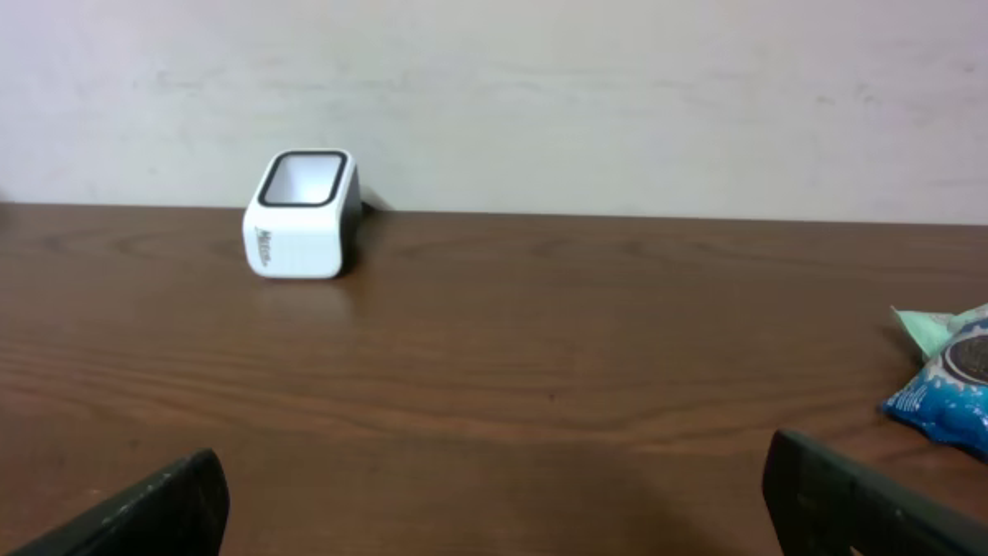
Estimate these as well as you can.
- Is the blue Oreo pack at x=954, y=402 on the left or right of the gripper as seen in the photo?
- right
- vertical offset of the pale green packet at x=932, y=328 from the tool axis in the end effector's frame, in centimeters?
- down: 10.6 centimeters
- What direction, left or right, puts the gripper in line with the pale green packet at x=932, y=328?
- right
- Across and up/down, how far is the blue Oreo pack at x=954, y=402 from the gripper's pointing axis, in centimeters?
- right: 27.5 centimeters; down: 11.6 centimeters
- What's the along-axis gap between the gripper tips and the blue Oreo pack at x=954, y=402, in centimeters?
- 18.6 centimeters
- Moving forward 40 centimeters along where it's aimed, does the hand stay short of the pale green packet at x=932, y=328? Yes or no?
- no
